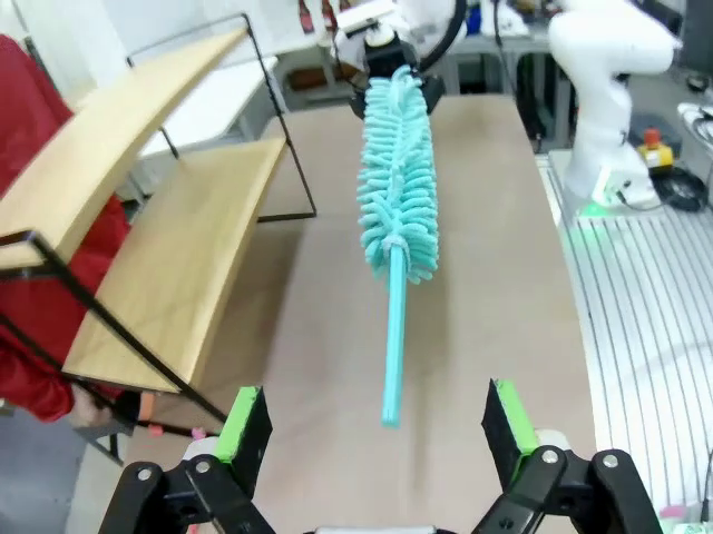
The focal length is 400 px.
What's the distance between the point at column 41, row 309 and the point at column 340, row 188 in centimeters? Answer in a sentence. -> That's roughly 56.4 centimeters.
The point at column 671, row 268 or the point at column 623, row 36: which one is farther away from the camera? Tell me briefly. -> The point at column 671, row 268.
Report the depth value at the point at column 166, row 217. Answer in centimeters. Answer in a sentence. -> I'd estimate 50.2 centimeters.
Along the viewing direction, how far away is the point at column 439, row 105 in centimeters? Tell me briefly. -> About 86.7 centimeters.
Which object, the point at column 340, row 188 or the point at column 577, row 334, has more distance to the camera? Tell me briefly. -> The point at column 340, row 188, by depth.
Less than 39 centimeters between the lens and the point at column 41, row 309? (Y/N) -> N
